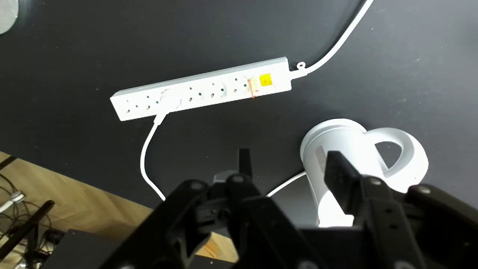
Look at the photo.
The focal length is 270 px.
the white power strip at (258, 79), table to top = 3.9 cm.
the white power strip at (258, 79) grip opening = 5.6 cm.
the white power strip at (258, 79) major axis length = 32.1 cm.
